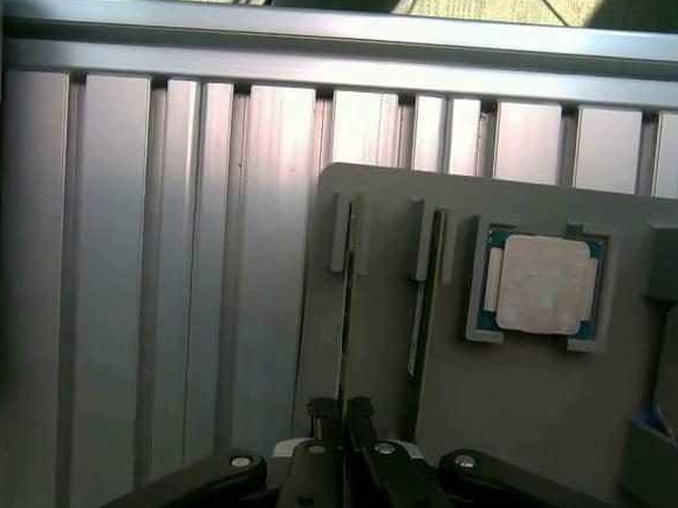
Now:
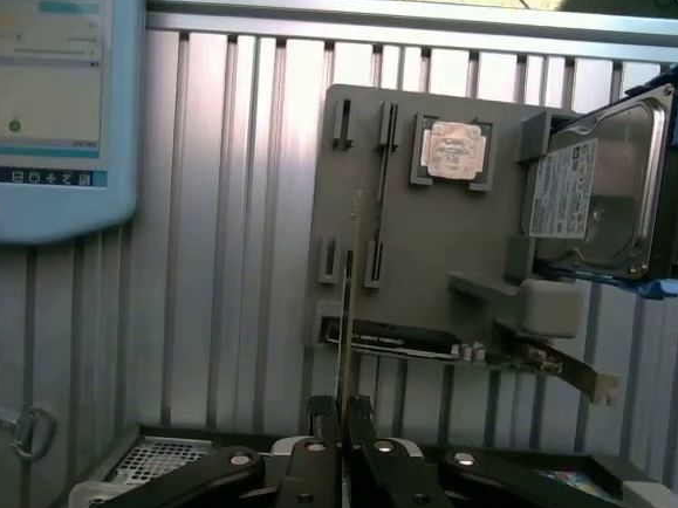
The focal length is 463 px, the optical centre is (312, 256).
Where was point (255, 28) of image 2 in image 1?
[199, 67]
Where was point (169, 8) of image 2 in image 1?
[50, 33]
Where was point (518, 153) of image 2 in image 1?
[646, 281]
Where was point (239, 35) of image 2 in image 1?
[171, 78]
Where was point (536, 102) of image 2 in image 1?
[676, 191]
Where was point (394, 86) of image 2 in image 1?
[434, 163]
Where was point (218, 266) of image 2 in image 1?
[138, 464]
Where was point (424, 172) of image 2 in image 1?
[489, 321]
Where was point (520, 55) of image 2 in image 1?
[648, 111]
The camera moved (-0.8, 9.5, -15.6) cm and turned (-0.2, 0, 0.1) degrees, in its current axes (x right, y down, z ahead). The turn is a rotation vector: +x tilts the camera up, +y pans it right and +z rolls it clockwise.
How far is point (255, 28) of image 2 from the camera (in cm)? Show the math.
In image 1: (199, 67)
Lens distortion: small
Corrected for the turn = (199, 67) rotated by (0.2, 0, -0.1) degrees = (199, 65)
Shift in x = 199 - 255 = -56 px
Pixels from centre = 199 - 312 = -113 px
Depth = (focal length * move right - pixels from centre * move ahead) / shift = (463 * (-0.8) - (-113) * (-15.6)) / (-56) = (-370.4 - 1762.8) / (-56) = -2133.2 / (-56) = 38.1 cm
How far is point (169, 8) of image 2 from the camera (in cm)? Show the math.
In image 1: (50, 33)
Lens distortion: small
Corrected for the turn = (50, 33) rotated by (0.2, 0, -0.1) degrees = (49, 31)
Shift in x = 49 - 169 = -120 px
Pixels from centre = 49 - 312 = -263 px
Depth = (focal length * move right - pixels from centre * move ahead) / shift = (463 * (-0.8) - (-263) * (-15.6)) / (-120) = (-370.4 - 4102.8) / (-120) = -4473.2 / (-120) = 37.3 cm
